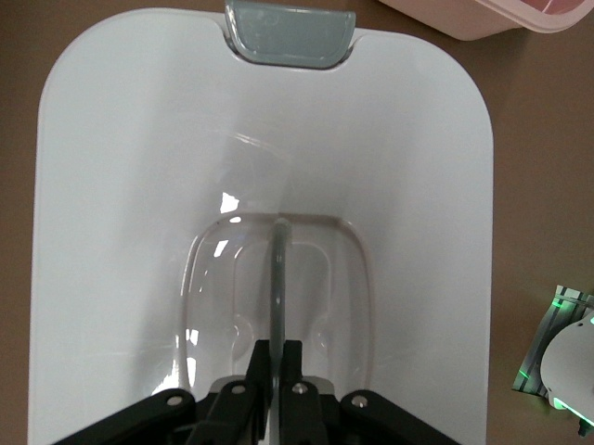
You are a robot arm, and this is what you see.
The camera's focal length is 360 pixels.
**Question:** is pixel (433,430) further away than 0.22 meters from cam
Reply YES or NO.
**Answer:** NO

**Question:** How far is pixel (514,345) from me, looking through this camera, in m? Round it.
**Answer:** 0.59 meters

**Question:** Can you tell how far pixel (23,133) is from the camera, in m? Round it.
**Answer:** 0.39 meters

